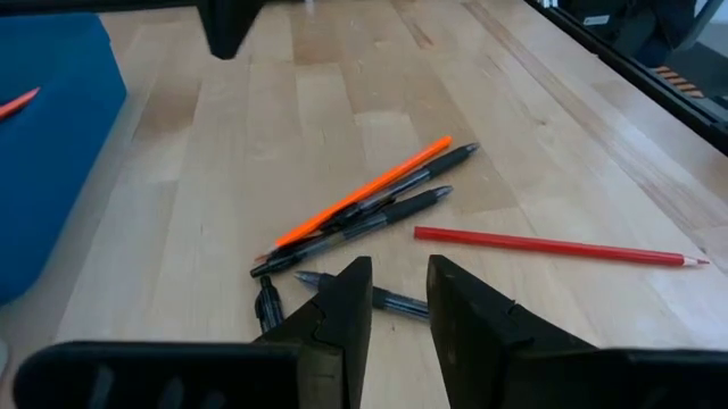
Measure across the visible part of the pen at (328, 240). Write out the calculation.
True size ≈ 14.2 cm
Edge pixels: (250, 274), (452, 188)
Apparent size = √((452 − 250)² + (274 − 188)²) = 220 px
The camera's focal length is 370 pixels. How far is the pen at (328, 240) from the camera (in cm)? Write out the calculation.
Depth = focal length × true size / apparent size = 370 × 14.2 / 220 = 23.9 cm
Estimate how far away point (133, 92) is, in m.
0.353
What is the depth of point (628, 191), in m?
0.260
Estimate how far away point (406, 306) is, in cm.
19.7
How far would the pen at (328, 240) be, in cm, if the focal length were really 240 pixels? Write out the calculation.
Depth = focal length × true size / apparent size = 240 × 14.2 / 220 = 15.5 cm
